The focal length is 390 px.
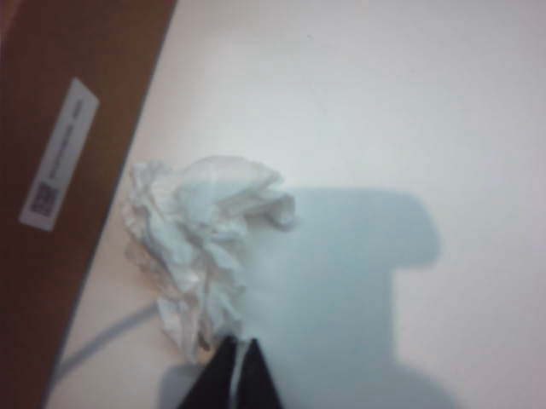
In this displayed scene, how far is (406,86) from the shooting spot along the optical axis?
0.454 ft

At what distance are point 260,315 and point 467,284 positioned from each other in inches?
2.54

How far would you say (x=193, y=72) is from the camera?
0.497ft

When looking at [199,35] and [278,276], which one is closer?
[278,276]

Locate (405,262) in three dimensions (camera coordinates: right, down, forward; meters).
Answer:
(0.040, 0.019, 0.123)

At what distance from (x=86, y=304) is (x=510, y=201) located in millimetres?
144

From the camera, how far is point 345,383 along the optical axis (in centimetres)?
11.6

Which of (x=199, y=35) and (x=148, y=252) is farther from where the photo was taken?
(x=199, y=35)

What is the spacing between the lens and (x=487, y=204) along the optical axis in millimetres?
124

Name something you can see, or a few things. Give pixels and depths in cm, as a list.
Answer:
- white label (59, 153): 11.0 cm

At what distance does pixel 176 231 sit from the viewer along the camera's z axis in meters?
0.109

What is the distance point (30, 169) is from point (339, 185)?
0.091 meters

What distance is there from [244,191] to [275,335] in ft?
0.154

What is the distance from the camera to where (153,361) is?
4.92 inches

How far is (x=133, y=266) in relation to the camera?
13.4 cm

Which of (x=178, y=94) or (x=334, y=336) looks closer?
(x=334, y=336)

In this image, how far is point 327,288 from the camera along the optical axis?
0.124 metres

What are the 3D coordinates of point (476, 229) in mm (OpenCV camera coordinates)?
(63, 8, 123)
